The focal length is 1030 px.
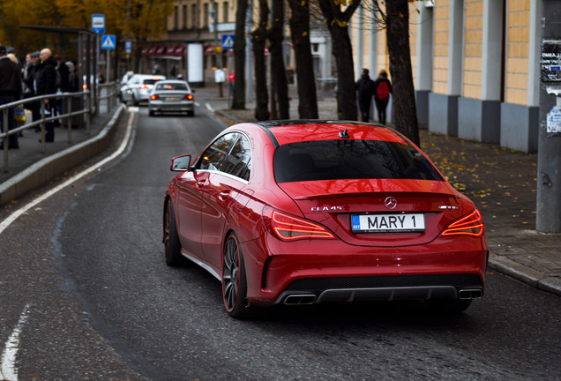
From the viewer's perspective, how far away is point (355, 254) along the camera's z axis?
20.7 feet

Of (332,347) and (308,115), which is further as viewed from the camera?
(308,115)

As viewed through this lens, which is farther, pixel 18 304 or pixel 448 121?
pixel 448 121

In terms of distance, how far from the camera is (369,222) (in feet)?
20.9

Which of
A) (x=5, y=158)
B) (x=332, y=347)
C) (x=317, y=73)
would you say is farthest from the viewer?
(x=317, y=73)

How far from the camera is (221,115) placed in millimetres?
40688

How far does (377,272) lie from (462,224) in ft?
2.22

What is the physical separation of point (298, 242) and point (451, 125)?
21.8 metres

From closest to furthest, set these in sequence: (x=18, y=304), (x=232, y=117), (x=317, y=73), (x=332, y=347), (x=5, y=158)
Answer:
(x=332, y=347) → (x=18, y=304) → (x=5, y=158) → (x=232, y=117) → (x=317, y=73)

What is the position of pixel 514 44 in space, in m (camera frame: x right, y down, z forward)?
(5.22, -3.25, 22.88)

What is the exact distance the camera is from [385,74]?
2853 cm

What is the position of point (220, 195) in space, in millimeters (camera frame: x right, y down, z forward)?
(-431, 35, 7430)

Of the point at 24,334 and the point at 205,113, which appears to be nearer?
the point at 24,334

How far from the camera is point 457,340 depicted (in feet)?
21.1

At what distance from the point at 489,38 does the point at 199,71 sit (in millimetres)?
54909

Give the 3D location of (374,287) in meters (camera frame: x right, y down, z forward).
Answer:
(0.58, 0.60, 6.34)

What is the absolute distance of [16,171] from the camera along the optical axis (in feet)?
50.1

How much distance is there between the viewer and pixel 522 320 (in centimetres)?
711

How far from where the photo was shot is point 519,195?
14.2 meters

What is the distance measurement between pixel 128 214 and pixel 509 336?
6989mm

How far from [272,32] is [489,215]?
18.1 m

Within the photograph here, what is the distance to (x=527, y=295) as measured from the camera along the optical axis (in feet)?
26.4

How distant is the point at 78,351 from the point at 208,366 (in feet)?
2.82
